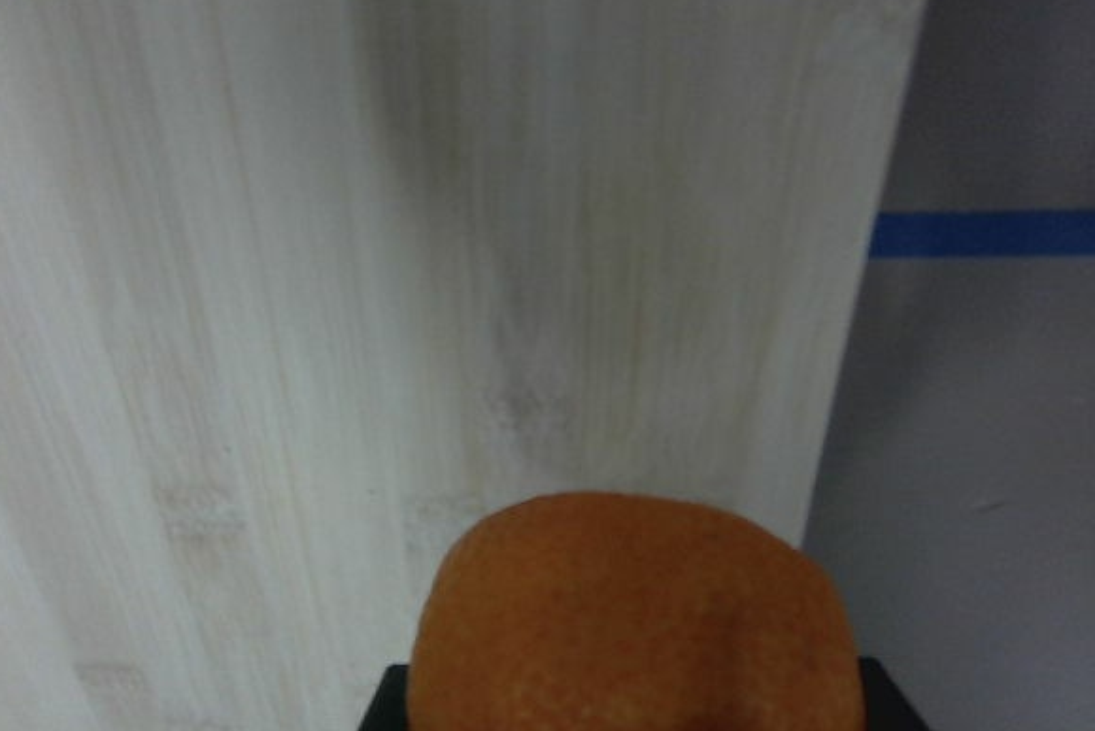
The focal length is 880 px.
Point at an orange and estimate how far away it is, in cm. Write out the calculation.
Location: (633, 667)
Edges: (412, 664), (856, 664)
Apparent span = 856 − 412 = 444 px
Actual span ≈ 6.7 cm
Depth = focal length × actual span ÷ apparent span = 880 × 6.7 ÷ 444 = 13.3 cm
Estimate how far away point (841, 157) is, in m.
0.153
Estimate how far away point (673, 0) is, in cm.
14.0
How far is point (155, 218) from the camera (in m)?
0.163
